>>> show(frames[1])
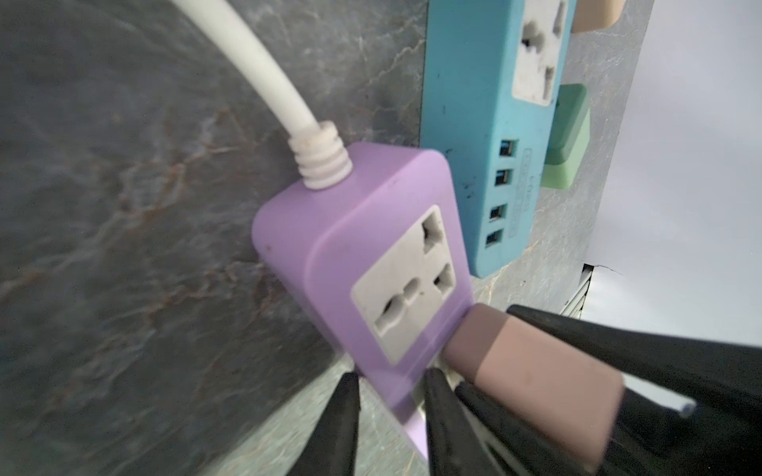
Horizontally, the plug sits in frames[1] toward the right.
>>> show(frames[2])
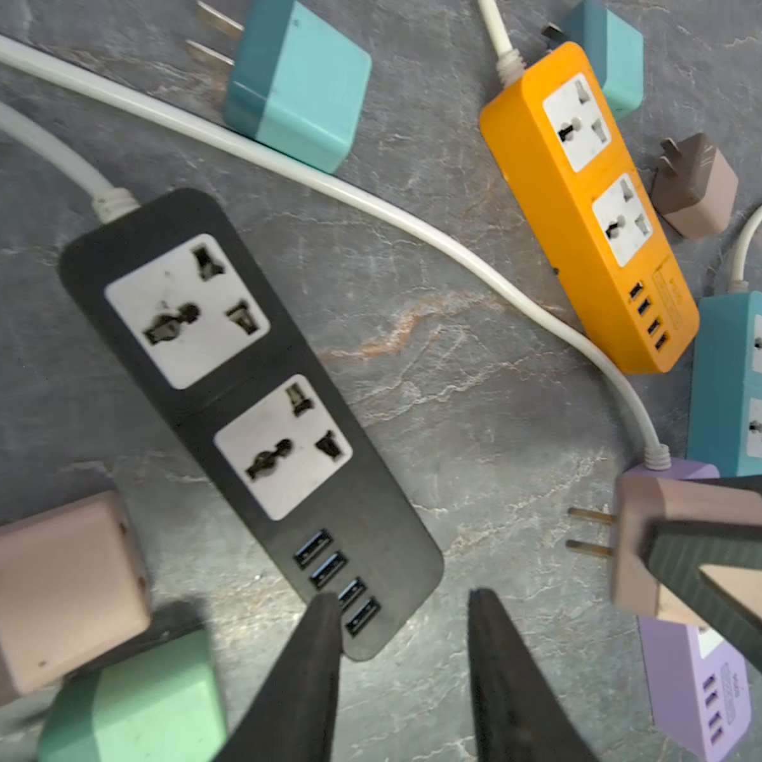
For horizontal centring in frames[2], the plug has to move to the left.
